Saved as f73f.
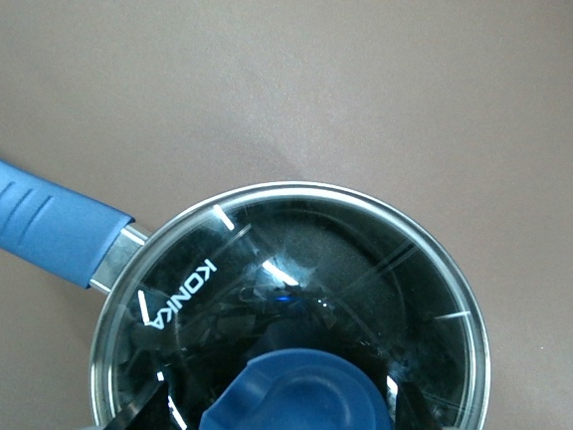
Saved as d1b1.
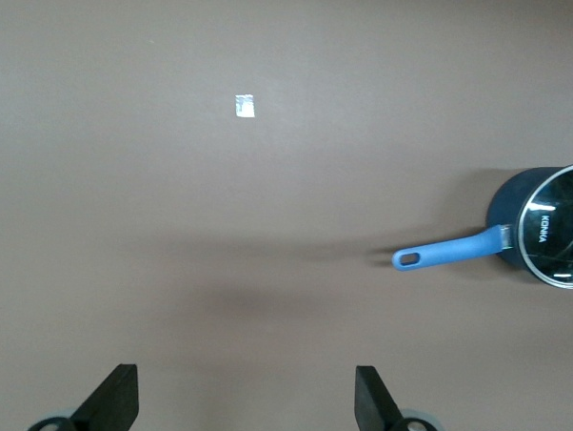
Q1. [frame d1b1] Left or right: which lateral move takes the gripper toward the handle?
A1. right

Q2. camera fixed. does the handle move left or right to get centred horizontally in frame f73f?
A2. right

